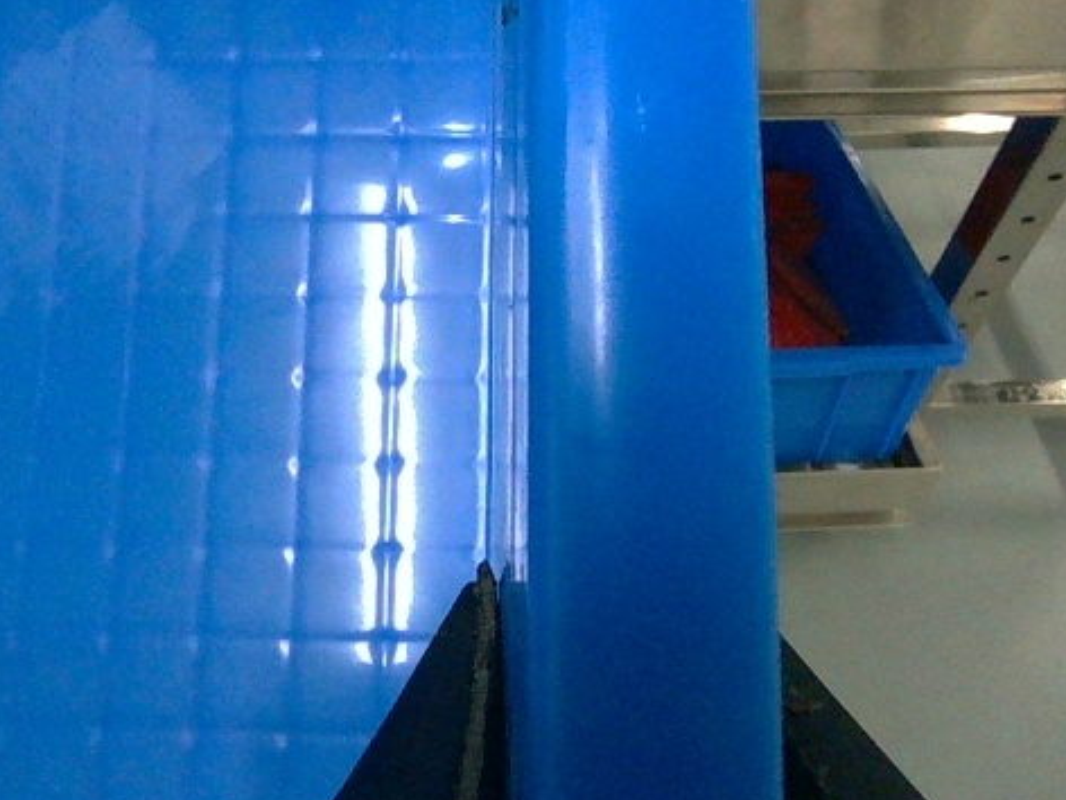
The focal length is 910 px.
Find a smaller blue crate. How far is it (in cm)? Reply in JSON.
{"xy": [845, 401], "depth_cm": 92.6}
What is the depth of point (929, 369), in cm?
88.9
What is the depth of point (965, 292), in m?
0.934
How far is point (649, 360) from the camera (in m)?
0.065
